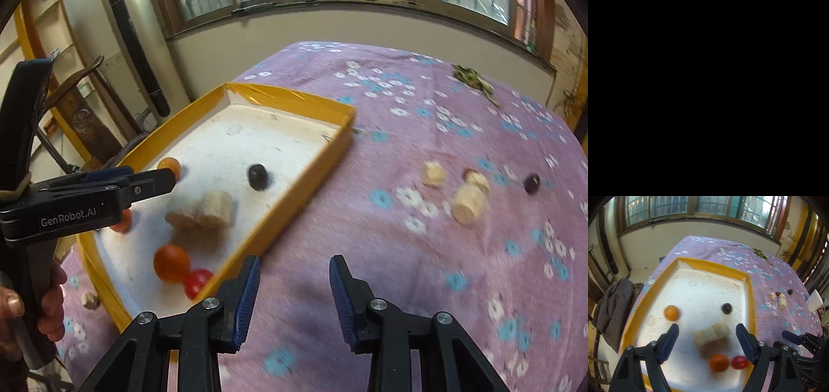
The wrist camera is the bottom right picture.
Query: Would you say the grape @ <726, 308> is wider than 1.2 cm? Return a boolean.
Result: True
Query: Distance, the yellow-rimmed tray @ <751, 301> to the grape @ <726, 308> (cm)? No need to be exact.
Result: Looks like 7 cm.
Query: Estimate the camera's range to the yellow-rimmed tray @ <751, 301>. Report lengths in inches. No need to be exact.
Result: Around 8 in.
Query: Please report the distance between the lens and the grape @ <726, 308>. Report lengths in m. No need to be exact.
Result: Its depth is about 0.20 m.
